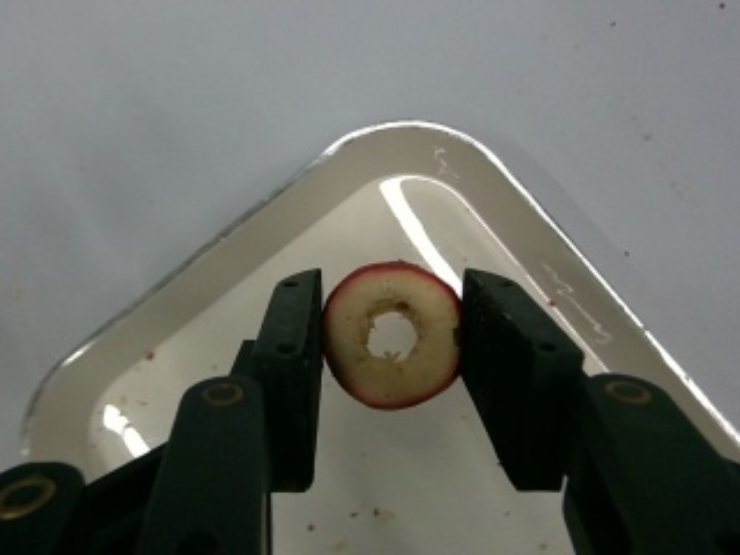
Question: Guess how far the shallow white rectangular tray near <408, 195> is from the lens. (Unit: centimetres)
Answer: 14.2 centimetres

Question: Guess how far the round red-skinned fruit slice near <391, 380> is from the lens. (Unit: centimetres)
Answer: 8.0 centimetres

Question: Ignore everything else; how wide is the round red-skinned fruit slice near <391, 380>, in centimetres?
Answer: 2.1 centimetres

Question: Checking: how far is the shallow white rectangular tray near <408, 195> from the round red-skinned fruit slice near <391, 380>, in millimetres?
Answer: 74 millimetres

